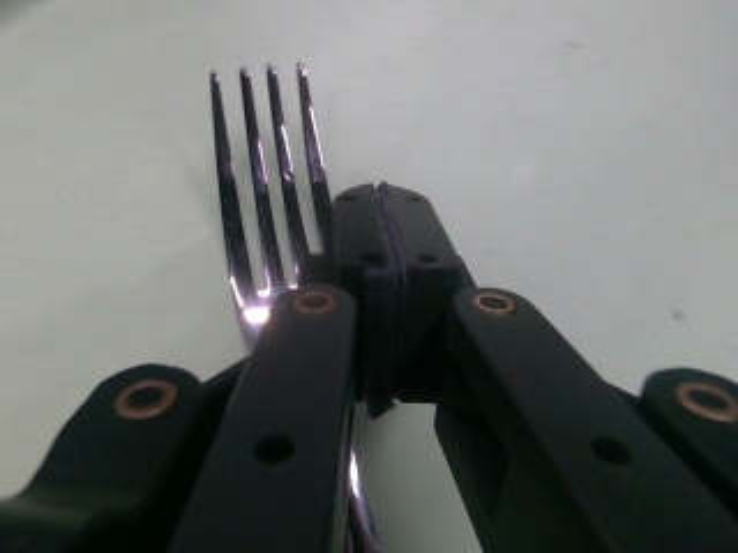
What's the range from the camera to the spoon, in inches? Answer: This photo doesn't show any spoon.
Camera distance of the shiny metal fork, in inches? Answer: Looks like 4.1 in.
